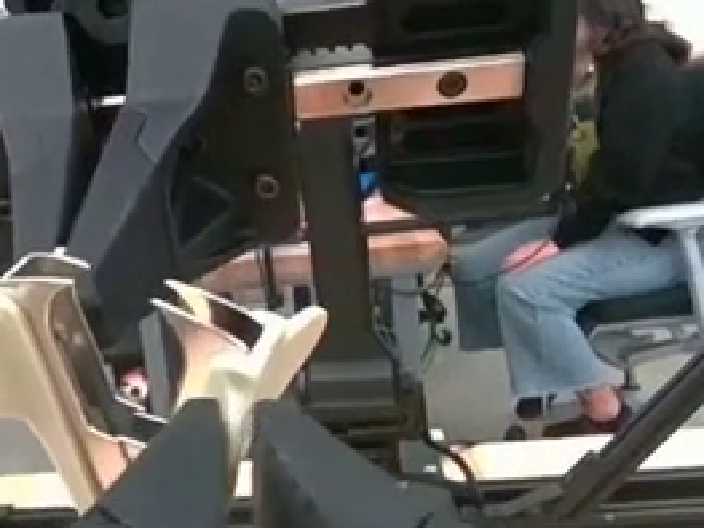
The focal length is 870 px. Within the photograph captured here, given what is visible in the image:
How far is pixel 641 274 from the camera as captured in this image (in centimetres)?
231.6

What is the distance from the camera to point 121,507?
72 mm

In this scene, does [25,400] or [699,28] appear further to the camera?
[699,28]

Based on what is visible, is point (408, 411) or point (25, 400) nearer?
point (25, 400)

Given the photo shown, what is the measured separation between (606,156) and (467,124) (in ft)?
7.29

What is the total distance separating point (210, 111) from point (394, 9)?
4.5 centimetres

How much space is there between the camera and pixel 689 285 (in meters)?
2.34

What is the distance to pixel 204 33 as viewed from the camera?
6.64 inches

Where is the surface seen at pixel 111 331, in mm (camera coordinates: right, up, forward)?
(-39, -11, 137)

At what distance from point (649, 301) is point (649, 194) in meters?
0.27

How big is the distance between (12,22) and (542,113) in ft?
0.37

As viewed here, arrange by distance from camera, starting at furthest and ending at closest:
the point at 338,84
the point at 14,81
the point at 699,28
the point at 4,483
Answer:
1. the point at 699,28
2. the point at 4,483
3. the point at 338,84
4. the point at 14,81

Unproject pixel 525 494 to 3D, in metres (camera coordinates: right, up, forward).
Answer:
(0.132, -0.182, 0.724)

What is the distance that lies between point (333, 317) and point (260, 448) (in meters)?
0.55

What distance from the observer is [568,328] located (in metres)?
2.35

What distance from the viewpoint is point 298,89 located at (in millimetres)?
192

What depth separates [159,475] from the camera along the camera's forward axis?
0.08 meters

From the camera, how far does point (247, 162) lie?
0.19m

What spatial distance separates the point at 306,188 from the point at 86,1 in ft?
1.35

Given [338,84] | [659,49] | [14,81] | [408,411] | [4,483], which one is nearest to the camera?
[14,81]

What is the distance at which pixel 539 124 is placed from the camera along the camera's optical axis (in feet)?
0.65

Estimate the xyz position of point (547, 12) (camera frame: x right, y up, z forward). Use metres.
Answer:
(0.037, 0.050, 0.186)

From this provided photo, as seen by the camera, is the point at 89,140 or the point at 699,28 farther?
the point at 699,28
